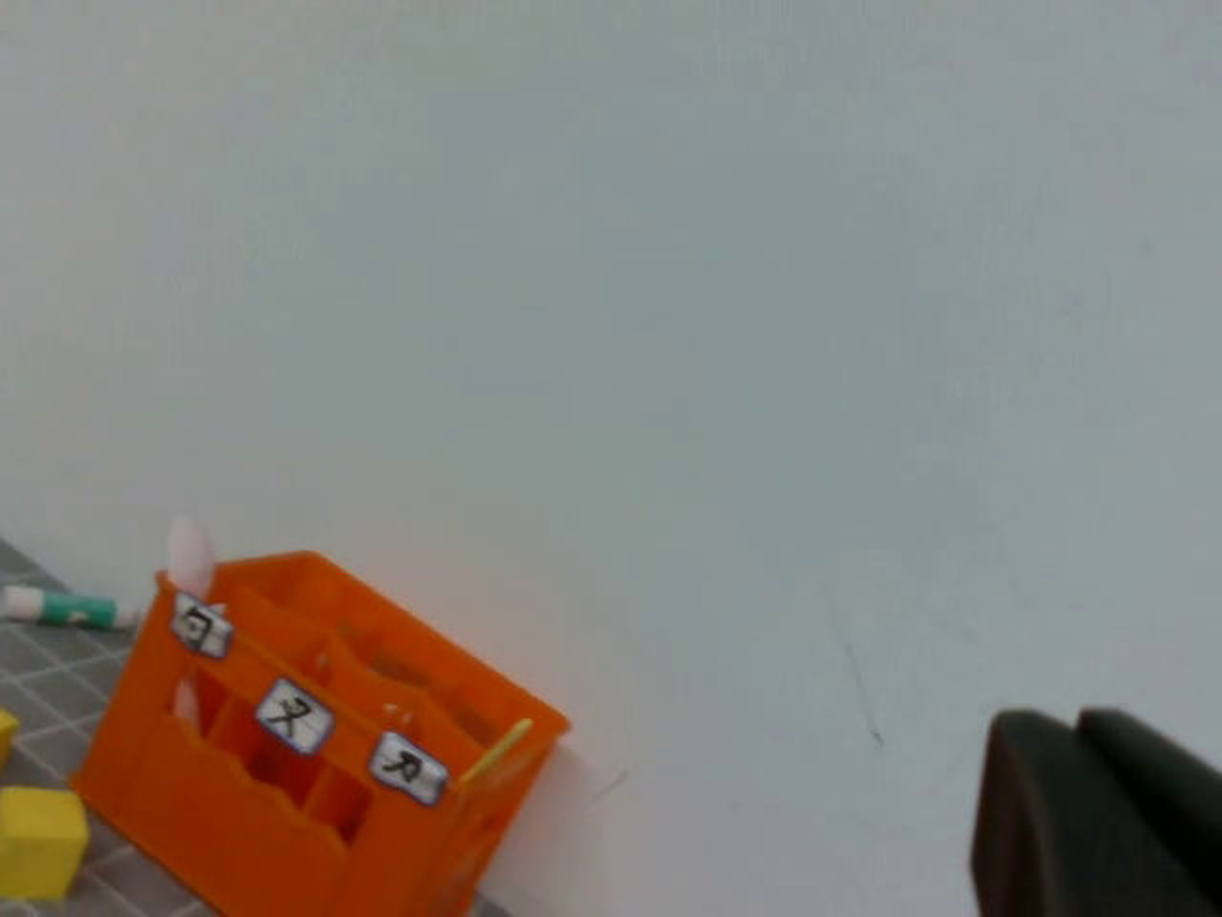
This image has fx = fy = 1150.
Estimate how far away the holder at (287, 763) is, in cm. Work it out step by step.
Actual size ≈ 21.5 cm
Edge pixels: (128, 659), (492, 854)
Size in pixels = sqrt((492 - 128)^2 + (854 - 659)^2) = 413 px
Distance = focal length * actual size / size in pixels = 1150 * 21.5 / 413 = 59.9 cm
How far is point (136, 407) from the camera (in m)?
0.743
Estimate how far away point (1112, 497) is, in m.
0.574
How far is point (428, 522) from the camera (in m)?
0.689
